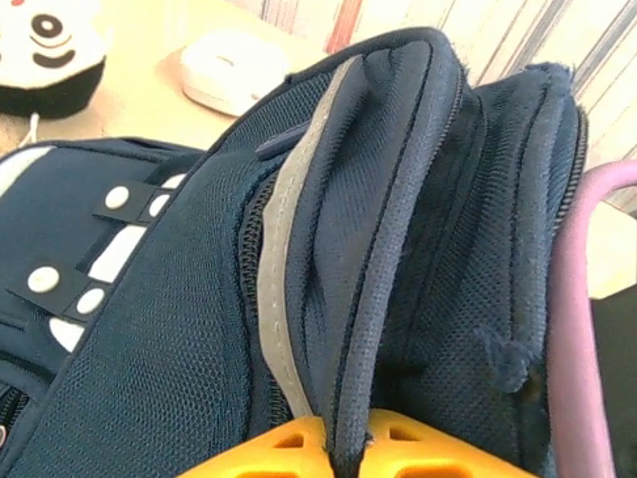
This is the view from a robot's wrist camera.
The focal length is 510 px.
> Camera-wise, pixel x=17, y=68 or pixel x=559, y=269, which is closer?
pixel x=559, y=269
> How far is it from pixel x=604, y=254 over to pixel x=17, y=68?
about 589 mm
> How far apart, point to point, are pixel x=309, y=266 and pixel x=559, y=269?
about 45 mm
> Tell me if pixel x=355, y=75 is beyond 170 mm from the camera. Return a boolean.
false
> Which one is farther, camera-wise: pixel x=604, y=254 or pixel x=476, y=104?
pixel x=604, y=254
> Is the separation between pixel x=164, y=119 and the camera under 370 mm? Return a boolean.
false
